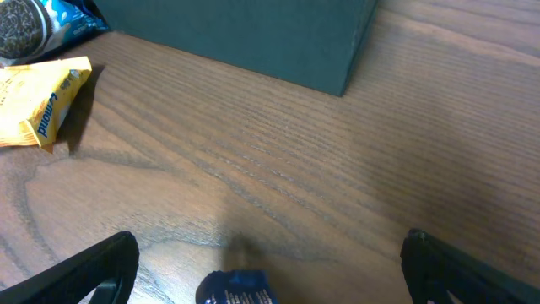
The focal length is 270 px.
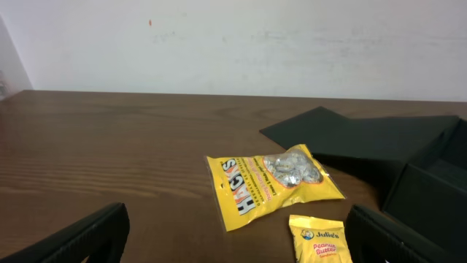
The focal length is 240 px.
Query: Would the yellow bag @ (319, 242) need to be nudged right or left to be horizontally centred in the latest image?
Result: left
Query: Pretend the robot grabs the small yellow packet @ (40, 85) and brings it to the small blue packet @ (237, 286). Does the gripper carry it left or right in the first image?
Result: right
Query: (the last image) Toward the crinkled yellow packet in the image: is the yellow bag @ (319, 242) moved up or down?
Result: up
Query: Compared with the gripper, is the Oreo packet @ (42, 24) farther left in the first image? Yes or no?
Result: Yes
